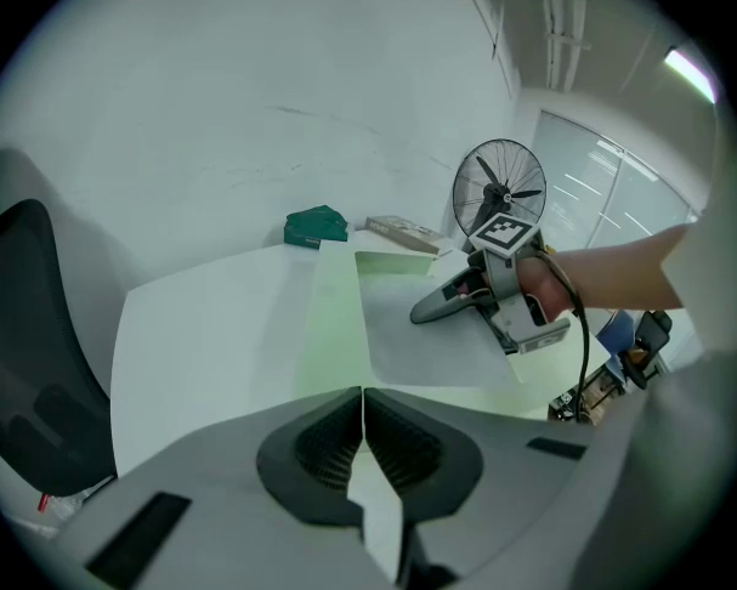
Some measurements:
Operator: Tell which is farther away: pixel (233,357) or pixel (419,261).
Robot: Pixel (419,261).
Operator: How far does pixel (477,291) lie from the point of view of this shot? No need to be exact.
Robot: 20 cm.
Operator: depth from camera for pixel (309,140)
No need to be exact.
Robot: 36 cm.
Operator: Along the viewing direction, how far away is pixel (290,356)? No need to be exact.
Robot: 21 cm.
